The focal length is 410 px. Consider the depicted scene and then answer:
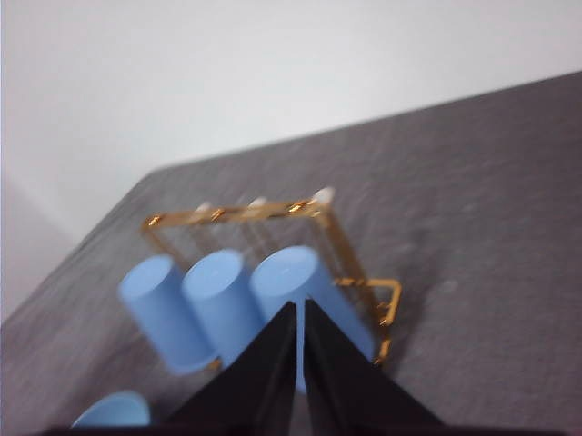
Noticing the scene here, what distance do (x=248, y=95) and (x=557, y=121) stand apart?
1.745ft

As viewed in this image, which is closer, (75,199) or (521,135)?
(521,135)

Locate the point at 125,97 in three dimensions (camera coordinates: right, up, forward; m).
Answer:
(-0.389, 0.269, 0.929)

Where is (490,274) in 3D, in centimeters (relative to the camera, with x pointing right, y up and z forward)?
(18.9, -5.7, 40.4)

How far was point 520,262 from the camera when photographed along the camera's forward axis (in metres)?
0.400

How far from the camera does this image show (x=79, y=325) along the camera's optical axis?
67.4 cm

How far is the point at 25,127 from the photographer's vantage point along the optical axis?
111.7cm

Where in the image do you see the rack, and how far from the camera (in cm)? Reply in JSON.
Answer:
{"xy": [238, 215], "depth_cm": 36.3}

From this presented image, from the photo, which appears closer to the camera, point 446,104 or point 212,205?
point 446,104

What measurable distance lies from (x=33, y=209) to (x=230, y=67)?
96.2 cm

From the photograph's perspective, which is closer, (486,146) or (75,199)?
(486,146)

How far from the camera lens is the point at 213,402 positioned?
0.072m

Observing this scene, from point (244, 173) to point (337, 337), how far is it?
29.55 inches

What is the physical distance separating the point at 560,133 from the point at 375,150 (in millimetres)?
256

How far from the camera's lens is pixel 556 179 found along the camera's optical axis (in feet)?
1.497

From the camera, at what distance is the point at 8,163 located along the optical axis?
1.279 m

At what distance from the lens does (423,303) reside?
1.357 feet

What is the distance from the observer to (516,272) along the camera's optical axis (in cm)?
39.3
